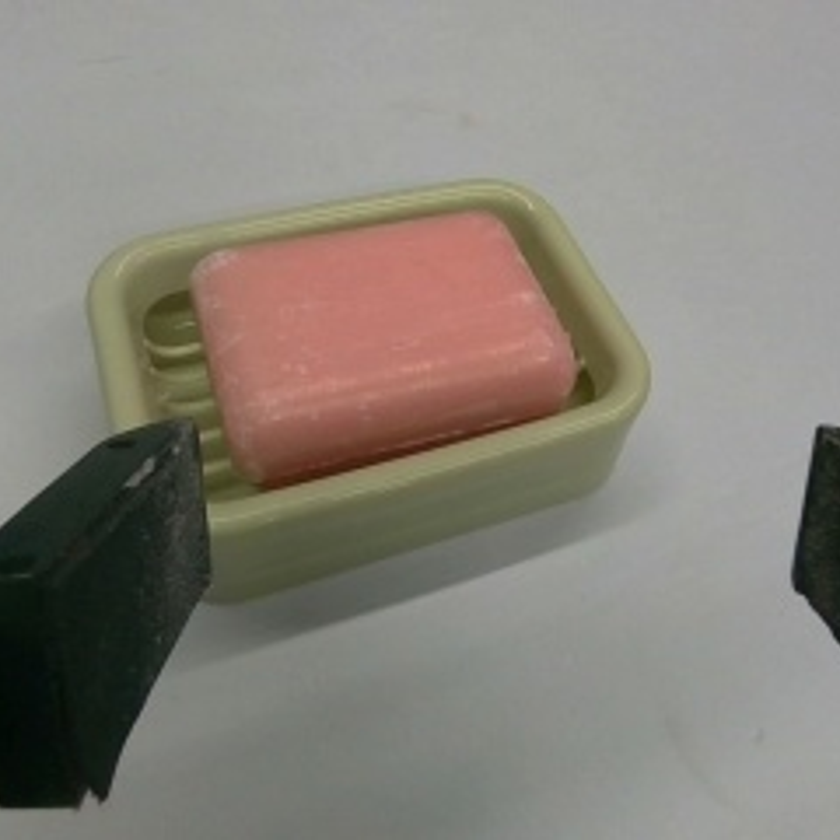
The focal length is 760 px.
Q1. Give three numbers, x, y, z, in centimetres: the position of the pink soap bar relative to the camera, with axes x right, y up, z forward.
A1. (-0.9, 1.6, 16.0)

